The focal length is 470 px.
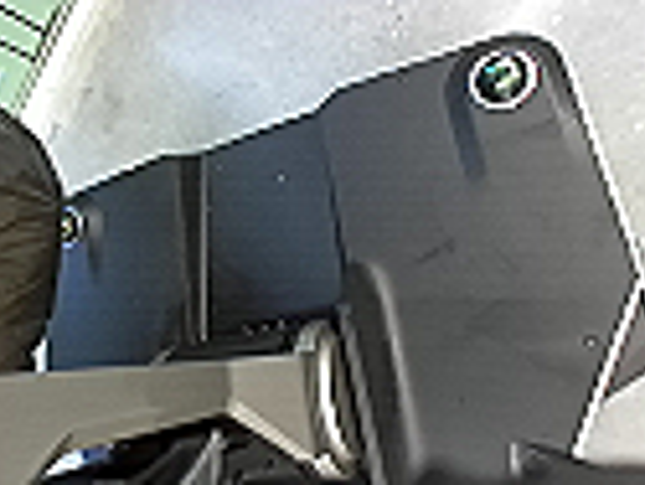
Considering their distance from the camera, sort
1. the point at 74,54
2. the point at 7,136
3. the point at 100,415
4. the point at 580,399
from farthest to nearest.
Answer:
1. the point at 74,54
2. the point at 580,399
3. the point at 7,136
4. the point at 100,415

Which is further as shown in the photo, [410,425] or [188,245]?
[188,245]

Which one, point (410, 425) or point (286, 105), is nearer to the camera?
point (410, 425)

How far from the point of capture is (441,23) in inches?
28.52

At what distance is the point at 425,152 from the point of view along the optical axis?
44.5cm

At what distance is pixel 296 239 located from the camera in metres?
0.518

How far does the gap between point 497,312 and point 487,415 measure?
84mm

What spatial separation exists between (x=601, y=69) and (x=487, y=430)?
20.26 inches

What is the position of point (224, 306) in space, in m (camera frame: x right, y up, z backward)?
(-0.116, -0.076, -0.546)

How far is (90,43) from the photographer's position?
992 millimetres

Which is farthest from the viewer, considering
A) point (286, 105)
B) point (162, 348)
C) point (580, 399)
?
point (286, 105)

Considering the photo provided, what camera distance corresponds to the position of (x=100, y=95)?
3.173ft

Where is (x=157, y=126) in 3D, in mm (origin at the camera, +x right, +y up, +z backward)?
(-324, 229, -903)

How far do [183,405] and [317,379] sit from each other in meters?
0.134

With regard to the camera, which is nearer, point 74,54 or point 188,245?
point 188,245

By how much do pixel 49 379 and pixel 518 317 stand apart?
0.342 meters

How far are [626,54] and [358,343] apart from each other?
0.540 metres

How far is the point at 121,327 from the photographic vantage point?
0.565m

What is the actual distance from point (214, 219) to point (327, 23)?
43.6 cm

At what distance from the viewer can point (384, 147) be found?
461 mm

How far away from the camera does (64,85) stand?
1015mm

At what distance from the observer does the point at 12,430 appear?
0.552ft

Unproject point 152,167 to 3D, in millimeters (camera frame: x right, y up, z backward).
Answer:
(-215, 95, -581)
